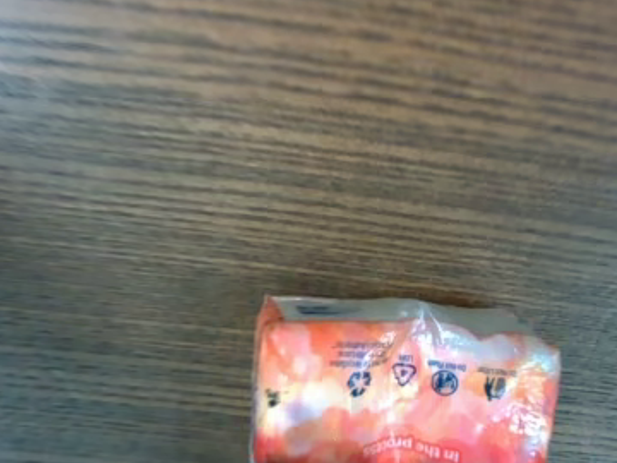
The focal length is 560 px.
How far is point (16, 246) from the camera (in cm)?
11.4
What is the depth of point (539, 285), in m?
0.119
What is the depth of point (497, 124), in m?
0.112
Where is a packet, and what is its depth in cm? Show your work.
Position in the image: (408, 384)
Opposite edges: (252, 450), (545, 455)
Span in the image = √((545 − 252)² + (455 − 450)²) = 293 px
True span ≈ 5.4 cm
Depth = focal length × true span / span in the image = 560 × 5.4 / 293 = 10.3 cm
